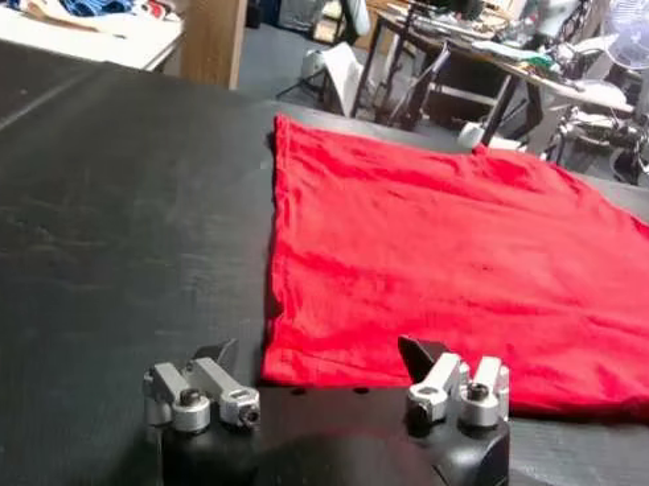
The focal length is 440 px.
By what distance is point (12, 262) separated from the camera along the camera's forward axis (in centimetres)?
24.8

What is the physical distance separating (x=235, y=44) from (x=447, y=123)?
3.224 metres

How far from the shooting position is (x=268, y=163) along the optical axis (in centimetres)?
45.5

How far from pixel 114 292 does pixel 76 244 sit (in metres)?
0.053

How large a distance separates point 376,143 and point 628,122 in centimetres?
148.3

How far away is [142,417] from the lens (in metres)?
0.194

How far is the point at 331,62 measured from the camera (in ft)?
10.056

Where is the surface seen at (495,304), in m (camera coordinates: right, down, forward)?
(0.130, 0.047, 0.339)

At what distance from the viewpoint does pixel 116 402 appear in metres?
0.197

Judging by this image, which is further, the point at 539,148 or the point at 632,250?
the point at 539,148

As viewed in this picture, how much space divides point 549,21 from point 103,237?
2.994m

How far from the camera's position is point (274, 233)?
35.0 cm

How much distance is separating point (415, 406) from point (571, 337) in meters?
0.229

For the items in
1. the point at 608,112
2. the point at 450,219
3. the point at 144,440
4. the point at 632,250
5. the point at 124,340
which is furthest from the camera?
the point at 608,112

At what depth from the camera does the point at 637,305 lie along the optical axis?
1.340 ft

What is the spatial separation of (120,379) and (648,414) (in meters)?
0.323

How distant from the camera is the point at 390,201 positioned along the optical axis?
0.447 metres

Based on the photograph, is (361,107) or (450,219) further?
(361,107)

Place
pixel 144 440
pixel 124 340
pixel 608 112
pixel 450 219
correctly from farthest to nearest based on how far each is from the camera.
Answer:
pixel 608 112 → pixel 450 219 → pixel 124 340 → pixel 144 440

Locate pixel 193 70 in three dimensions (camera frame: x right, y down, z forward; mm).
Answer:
(-343, -450, 1116)

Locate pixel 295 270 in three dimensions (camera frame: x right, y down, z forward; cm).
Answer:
(-2.1, 1.9, 31.0)

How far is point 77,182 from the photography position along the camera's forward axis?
333 millimetres

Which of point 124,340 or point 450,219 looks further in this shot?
point 450,219
